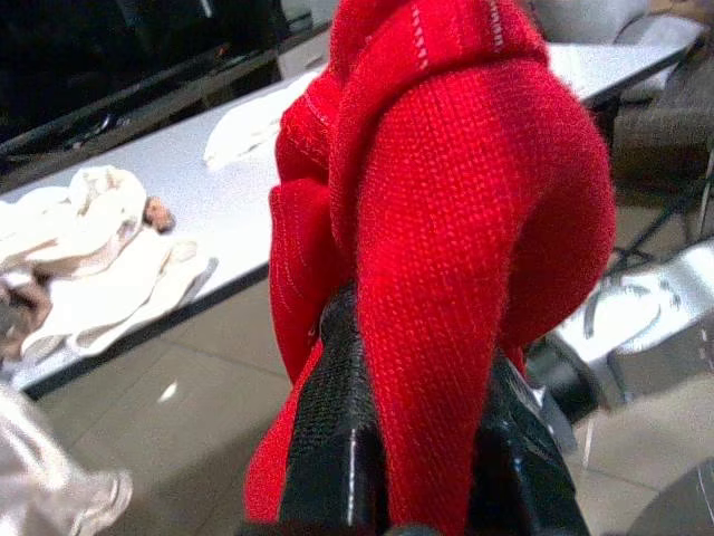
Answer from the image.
In three-dimensional space, how far apart are the surface at (694, 499) and the surface at (309, 276)?
a) 40.9 centimeters
b) 89.5 centimeters
c) 18.7 centimeters
Answer: a
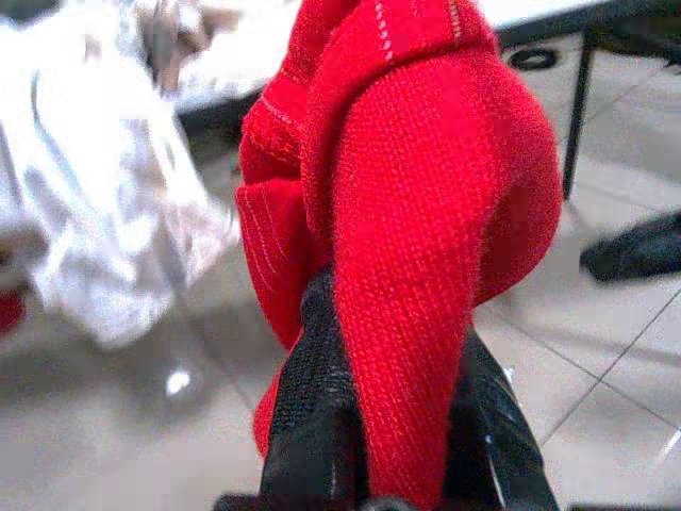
In three-dimensional space, how far apart are the surface at (545, 331) and the surface at (635, 357)?
a) 16.9 centimeters
b) 34.3 centimeters
Answer: a
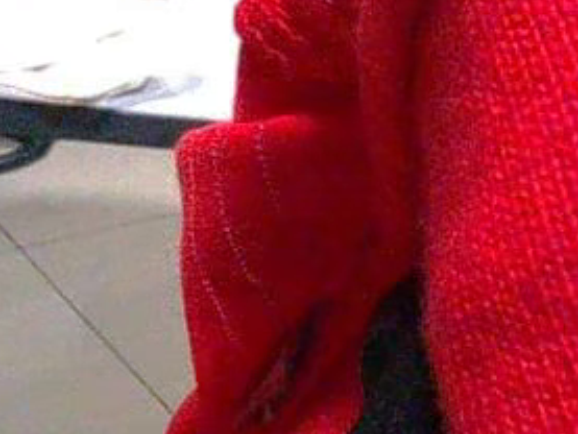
In three-dimensional space, how far apart are the surface at (318, 9) and the surface at (424, 130)?
a) 1.5 centimeters
b) 3.2 centimeters
Answer: b
